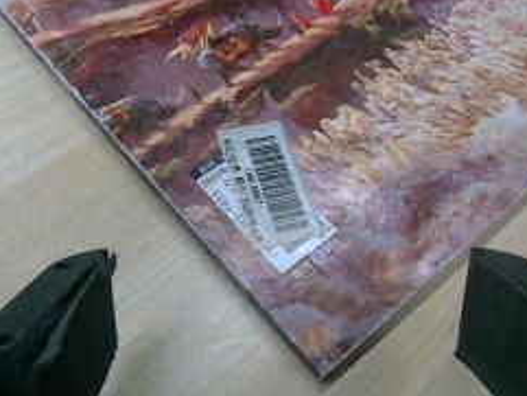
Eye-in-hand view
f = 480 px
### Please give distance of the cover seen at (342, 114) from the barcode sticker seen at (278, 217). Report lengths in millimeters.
approx 42mm

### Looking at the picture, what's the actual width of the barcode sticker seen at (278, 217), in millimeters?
I'd put it at 19mm.

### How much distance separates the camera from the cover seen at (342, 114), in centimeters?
Approximately 14.4cm.

